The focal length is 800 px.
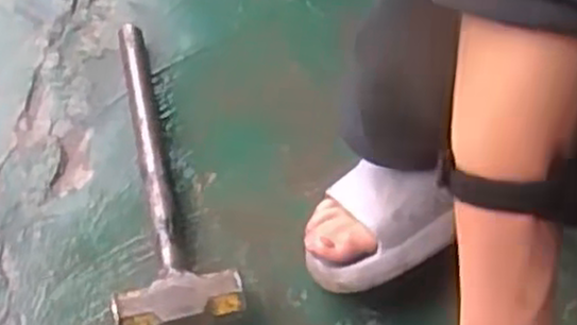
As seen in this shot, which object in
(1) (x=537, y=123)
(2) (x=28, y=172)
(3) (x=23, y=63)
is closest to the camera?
(1) (x=537, y=123)

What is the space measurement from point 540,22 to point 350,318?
15.62 inches

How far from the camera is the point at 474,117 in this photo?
0.434 m

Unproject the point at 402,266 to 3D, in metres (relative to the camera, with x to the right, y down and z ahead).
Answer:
(0.097, 0.089, 0.690)

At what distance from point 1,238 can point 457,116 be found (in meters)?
0.485

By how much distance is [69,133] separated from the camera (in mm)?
814

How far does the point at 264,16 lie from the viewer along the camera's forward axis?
36.43 inches

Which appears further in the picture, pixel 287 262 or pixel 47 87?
pixel 47 87

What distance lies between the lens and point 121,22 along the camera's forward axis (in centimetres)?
89.7

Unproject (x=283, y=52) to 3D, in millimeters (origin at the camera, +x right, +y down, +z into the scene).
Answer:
(-6, -124, 905)

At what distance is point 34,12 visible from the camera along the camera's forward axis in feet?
2.955

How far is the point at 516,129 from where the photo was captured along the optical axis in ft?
1.388

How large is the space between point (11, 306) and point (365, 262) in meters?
0.319

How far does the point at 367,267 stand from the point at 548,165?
0.920 feet

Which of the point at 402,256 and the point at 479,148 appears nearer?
the point at 479,148

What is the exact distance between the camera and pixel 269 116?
2.819 ft

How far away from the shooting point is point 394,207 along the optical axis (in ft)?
2.246

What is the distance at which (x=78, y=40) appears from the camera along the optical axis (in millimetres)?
879

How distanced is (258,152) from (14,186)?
0.802 feet

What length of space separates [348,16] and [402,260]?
34.7 cm

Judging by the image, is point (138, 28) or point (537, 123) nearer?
point (537, 123)

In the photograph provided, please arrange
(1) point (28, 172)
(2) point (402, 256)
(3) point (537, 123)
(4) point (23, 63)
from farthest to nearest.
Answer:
(4) point (23, 63), (1) point (28, 172), (2) point (402, 256), (3) point (537, 123)

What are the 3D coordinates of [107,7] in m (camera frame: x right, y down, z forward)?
(-0.205, -0.175, 0.908)
